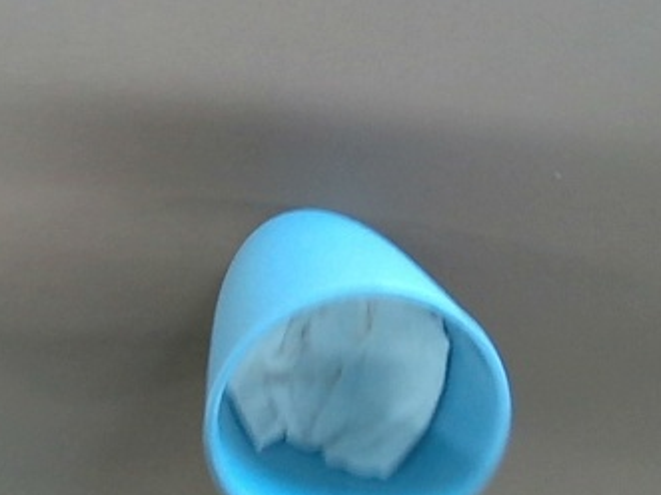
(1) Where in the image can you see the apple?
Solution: I don't see the apple anywhere in the frame.
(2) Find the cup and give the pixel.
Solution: (358,382)
